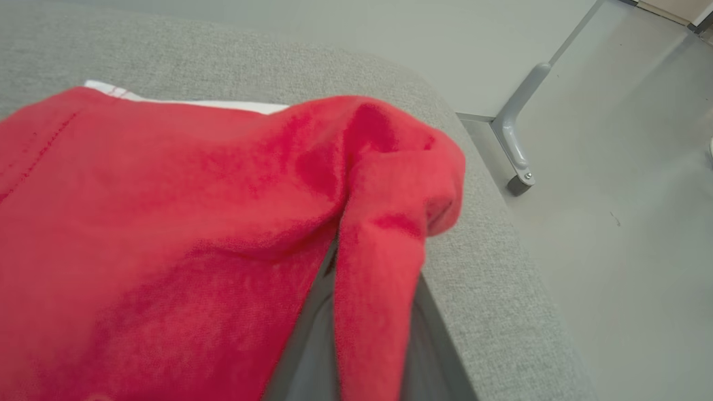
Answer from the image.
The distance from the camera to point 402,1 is 56 centimeters.
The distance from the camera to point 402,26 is 59 centimeters.
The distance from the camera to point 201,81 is 20 centimeters.
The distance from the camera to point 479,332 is 16 centimeters.
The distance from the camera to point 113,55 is 19 centimeters.
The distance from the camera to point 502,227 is 21 centimeters.
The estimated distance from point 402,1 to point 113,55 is 49 centimeters.
